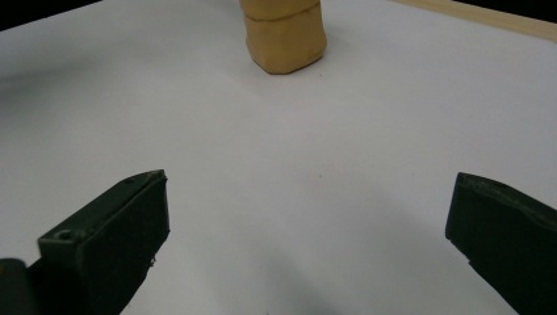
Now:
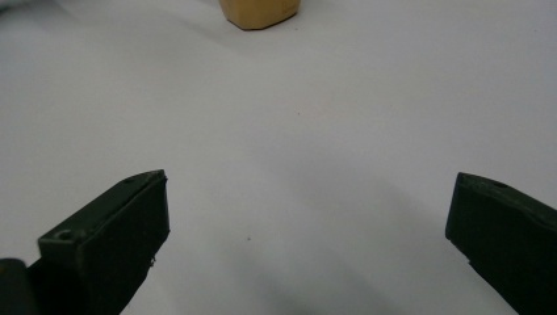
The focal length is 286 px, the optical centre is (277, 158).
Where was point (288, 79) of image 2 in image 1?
[311, 133]
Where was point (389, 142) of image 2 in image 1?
[410, 216]
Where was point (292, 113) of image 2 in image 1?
[314, 174]
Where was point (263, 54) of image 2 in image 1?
[287, 102]
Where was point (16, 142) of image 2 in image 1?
[52, 183]
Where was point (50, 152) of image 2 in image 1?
[83, 197]
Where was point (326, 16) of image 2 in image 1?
[351, 61]
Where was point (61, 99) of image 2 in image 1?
[93, 138]
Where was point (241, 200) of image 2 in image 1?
[261, 269]
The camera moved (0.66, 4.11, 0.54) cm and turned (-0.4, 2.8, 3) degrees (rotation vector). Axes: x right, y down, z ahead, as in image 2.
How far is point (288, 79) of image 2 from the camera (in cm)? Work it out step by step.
Same point in image 1: (311, 133)
Lens distortion: small
With the camera's turn undone = (311, 133) rotated by (0.4, -2.8, -3) degrees = (296, 130)
Shift in y = 130 − 79 = 51 px
Pixels from centre = 130 − 158 = -28 px
Depth = (focal length × move down − pixels from centre × move ahead) / shift = (286 × 4.11 − (-28) × 0.54) / 51 = (1175.46 − (-15.12)) / 51 = 1190.58 / 51 = 23.3 cm
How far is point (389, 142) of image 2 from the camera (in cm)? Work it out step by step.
Same point in image 1: (410, 216)
Lens distortion: small
With the camera's turn undone = (410, 216) rotated by (0.4, -2.8, -3) degrees = (396, 206)
Shift in y = 206 − 142 = 64 px
Pixels from centre = 206 − 158 = 48 px
Depth = (focal length × move down − pixels from centre × move ahead) / shift = (286 × 4.11 − 48 × 0.54) / 64 = (1175.46 − 25.92) / 64 = 1149.54 / 64 = 18.0 cm
